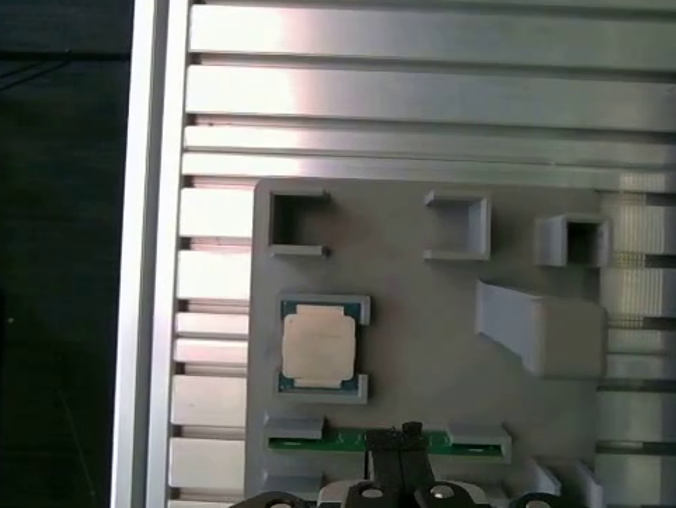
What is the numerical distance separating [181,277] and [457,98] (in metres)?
0.211

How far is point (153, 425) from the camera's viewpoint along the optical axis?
1.188ft

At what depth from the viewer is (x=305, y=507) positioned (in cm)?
10.7

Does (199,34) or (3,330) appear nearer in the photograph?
(199,34)

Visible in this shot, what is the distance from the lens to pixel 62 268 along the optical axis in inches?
48.94

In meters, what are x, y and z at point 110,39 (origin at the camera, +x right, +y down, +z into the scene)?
(-0.511, -0.481, 1.248)

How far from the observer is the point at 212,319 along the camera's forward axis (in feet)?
1.185

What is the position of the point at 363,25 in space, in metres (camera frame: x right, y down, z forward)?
(0.017, -0.148, 0.355)

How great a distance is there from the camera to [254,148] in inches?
14.16

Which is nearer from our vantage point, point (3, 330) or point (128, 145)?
point (128, 145)

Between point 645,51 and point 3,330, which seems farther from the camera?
point 3,330

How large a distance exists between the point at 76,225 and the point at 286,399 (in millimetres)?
1067

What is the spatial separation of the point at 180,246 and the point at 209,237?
0.065 feet

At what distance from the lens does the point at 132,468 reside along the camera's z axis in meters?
0.363

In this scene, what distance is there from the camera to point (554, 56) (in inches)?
13.72

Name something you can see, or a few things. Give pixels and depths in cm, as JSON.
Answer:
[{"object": "cpu", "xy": [319, 344], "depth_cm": 33.5}]

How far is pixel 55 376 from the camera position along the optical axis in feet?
4.065

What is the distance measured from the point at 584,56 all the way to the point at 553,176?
0.080 metres
